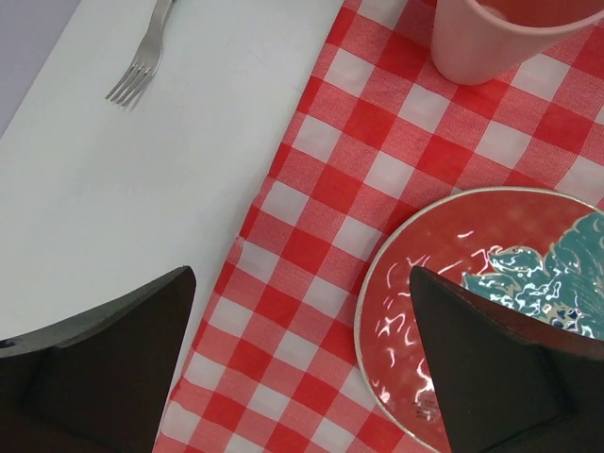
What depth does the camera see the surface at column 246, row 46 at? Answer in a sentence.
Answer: The estimated depth of the surface at column 246, row 46 from the camera is 311 millimetres.
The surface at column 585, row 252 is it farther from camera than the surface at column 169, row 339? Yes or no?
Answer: Yes
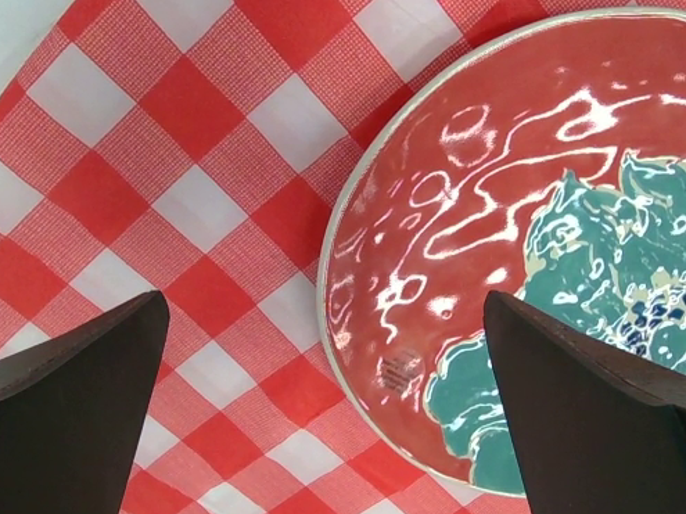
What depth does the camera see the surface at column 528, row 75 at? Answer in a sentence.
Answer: The estimated depth of the surface at column 528, row 75 from the camera is 197 millimetres.
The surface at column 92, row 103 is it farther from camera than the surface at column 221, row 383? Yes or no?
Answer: No
